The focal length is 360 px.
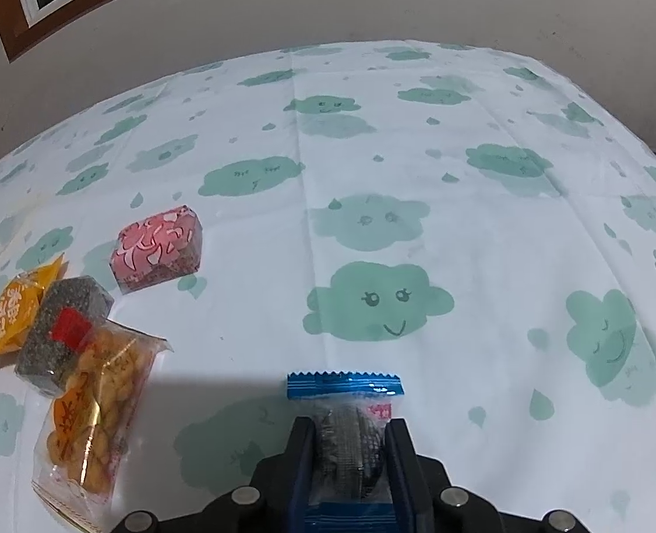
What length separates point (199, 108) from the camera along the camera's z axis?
33.8 centimetres

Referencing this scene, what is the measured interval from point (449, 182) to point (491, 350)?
119mm

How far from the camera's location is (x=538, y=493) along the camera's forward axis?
97 mm

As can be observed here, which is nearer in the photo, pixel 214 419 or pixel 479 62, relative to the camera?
pixel 214 419

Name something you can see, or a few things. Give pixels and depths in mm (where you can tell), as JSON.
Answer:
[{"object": "dark speckled bar", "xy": [64, 327], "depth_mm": 137}, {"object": "pink block", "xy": [160, 248], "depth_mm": 168}, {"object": "clear peanut bag", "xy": [96, 423]}, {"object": "orange sachet", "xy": [14, 309]}]

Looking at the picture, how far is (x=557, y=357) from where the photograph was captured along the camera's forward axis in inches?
5.26

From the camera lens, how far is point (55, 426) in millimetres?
113

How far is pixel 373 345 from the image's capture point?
0.146 m

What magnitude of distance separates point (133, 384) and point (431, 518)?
0.428 ft

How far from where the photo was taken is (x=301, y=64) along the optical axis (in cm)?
39.9

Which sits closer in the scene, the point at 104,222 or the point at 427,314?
the point at 427,314

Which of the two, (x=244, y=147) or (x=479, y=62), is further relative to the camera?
(x=479, y=62)

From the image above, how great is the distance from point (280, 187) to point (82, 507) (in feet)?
0.668

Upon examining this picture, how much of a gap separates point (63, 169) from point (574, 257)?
0.472 m

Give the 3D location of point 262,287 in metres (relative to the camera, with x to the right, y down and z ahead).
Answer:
(-0.032, 0.010, 0.172)

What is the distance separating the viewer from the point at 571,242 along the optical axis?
0.179m

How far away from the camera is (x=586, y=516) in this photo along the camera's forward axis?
0.283 feet

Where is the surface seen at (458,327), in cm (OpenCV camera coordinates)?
(5.8, 2.6, 14.8)
